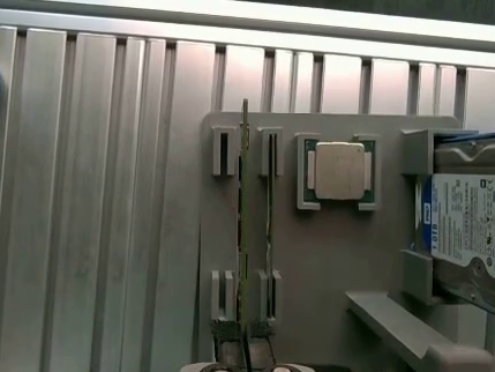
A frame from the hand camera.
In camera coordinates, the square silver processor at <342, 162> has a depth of 34.5cm.
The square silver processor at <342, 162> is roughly 4.4cm across.
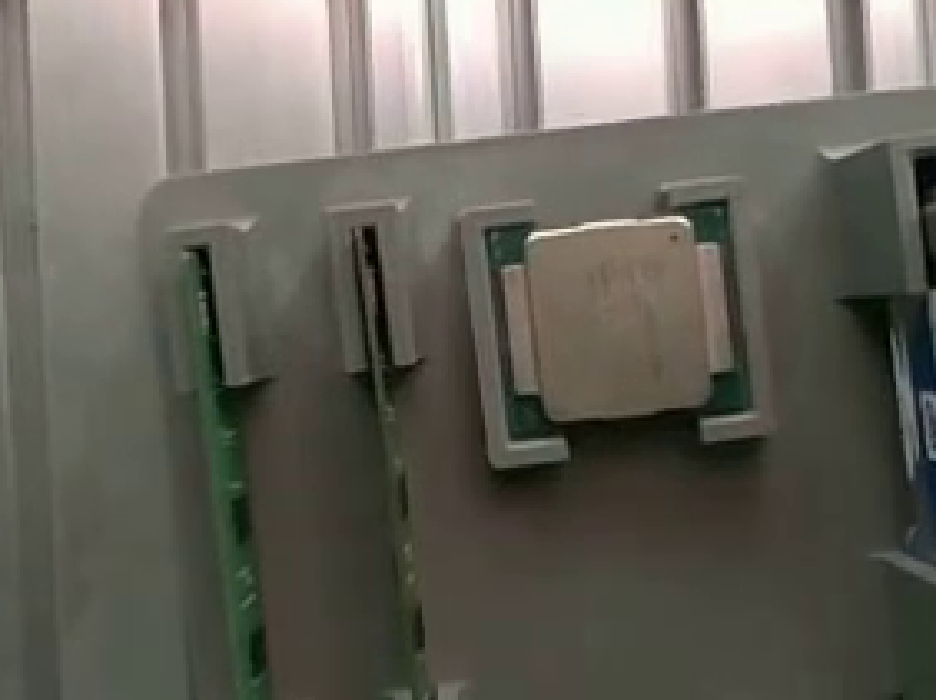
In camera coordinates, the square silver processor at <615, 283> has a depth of 28.9cm.
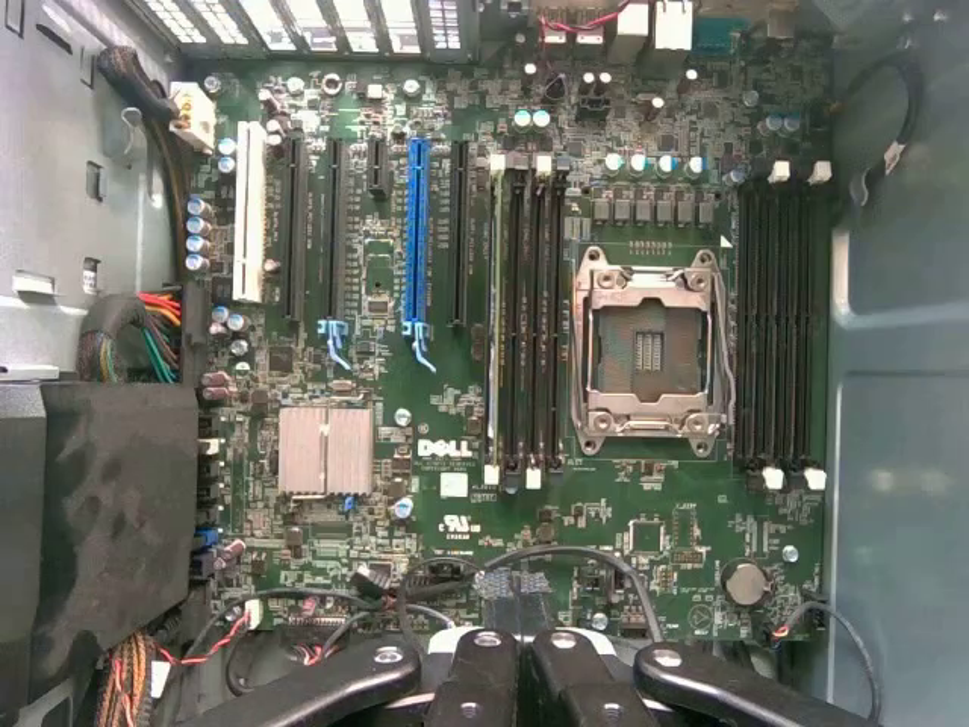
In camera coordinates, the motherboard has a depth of 29.7cm.
